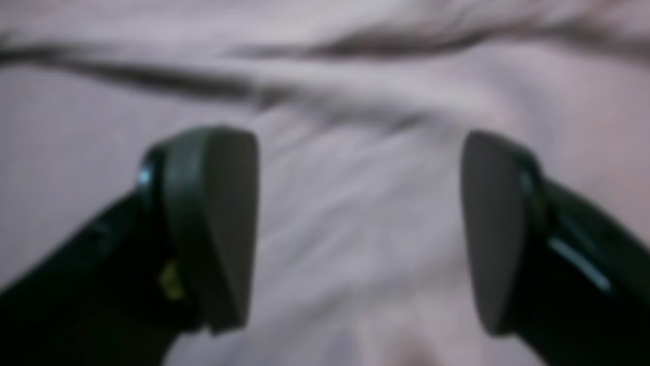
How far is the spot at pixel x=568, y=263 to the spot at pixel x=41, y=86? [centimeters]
34.1
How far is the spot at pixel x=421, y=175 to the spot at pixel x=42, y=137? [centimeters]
24.5
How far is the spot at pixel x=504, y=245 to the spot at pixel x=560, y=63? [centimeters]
12.4
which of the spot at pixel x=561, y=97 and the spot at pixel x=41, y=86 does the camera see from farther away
spot at pixel x=41, y=86
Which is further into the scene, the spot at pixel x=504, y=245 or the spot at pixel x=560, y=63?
spot at pixel x=560, y=63
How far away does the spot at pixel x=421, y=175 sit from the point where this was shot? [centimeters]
20.0
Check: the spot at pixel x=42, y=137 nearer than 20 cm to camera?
Nope.
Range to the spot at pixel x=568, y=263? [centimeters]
7.2
